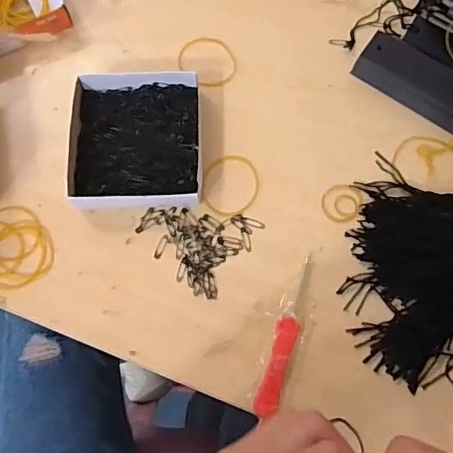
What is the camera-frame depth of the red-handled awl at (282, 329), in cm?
33.8
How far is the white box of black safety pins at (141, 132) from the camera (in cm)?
37.9
